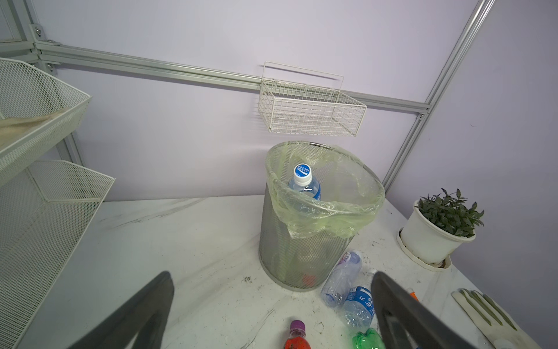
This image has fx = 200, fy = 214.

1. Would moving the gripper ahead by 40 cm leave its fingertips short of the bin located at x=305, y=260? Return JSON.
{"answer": false}
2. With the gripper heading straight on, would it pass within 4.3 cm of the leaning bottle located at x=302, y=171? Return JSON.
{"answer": false}
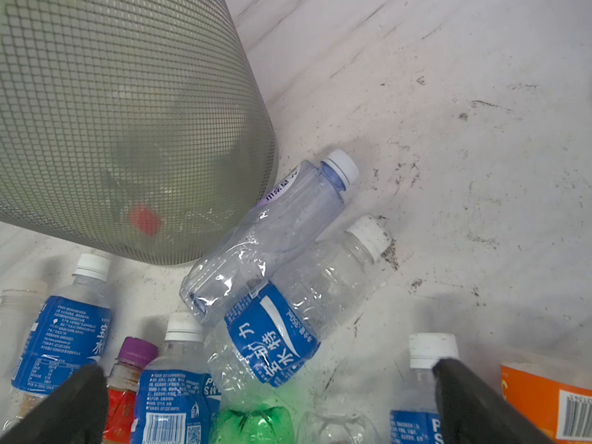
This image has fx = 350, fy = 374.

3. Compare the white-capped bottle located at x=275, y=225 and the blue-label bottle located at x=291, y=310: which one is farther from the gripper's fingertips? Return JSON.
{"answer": "white-capped bottle"}
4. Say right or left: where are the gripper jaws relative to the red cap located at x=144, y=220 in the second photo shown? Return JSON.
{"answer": "right"}
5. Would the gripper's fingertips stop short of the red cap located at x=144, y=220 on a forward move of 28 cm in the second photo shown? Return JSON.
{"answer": false}
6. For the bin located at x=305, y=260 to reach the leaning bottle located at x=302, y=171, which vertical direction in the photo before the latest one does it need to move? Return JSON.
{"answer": "up"}
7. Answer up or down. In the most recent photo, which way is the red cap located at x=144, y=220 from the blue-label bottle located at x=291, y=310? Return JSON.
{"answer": "up"}
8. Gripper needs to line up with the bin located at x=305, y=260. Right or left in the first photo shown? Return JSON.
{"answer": "right"}
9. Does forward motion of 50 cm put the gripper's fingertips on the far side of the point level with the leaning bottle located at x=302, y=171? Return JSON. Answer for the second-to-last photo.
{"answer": true}
